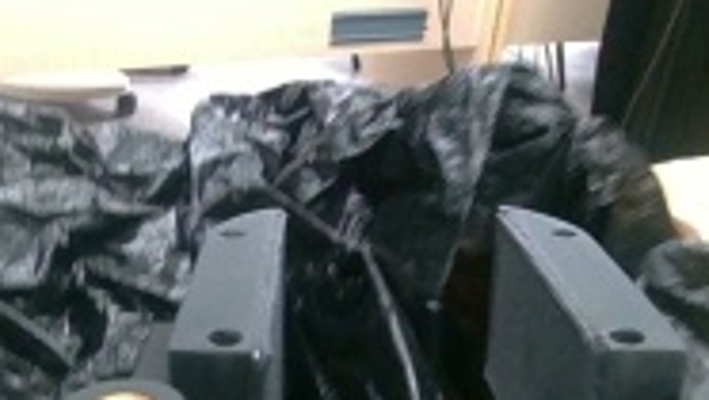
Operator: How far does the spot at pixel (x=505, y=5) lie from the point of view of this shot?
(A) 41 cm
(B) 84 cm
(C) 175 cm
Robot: (C) 175 cm
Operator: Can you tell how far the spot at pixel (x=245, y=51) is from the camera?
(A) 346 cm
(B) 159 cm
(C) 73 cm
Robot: (B) 159 cm
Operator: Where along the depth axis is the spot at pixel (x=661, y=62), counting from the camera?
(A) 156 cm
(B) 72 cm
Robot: (A) 156 cm
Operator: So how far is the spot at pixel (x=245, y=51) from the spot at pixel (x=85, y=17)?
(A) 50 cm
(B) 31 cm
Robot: (B) 31 cm
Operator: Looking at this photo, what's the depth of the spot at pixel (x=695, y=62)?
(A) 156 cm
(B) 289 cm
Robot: (A) 156 cm
